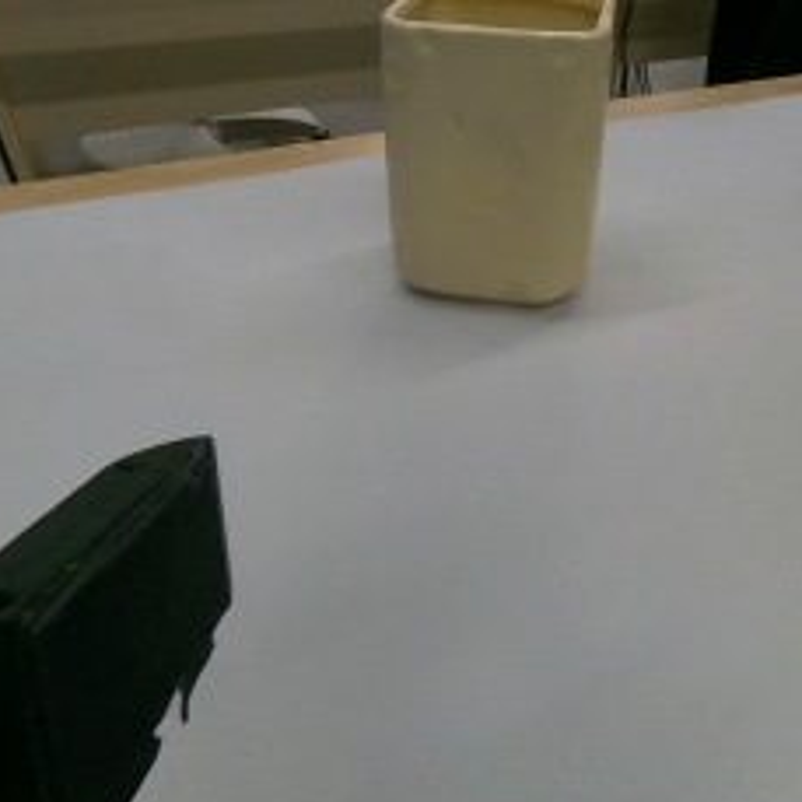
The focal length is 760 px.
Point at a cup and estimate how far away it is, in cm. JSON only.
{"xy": [495, 64], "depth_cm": 25.8}
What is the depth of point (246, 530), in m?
0.228
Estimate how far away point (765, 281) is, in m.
0.354
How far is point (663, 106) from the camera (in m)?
0.607
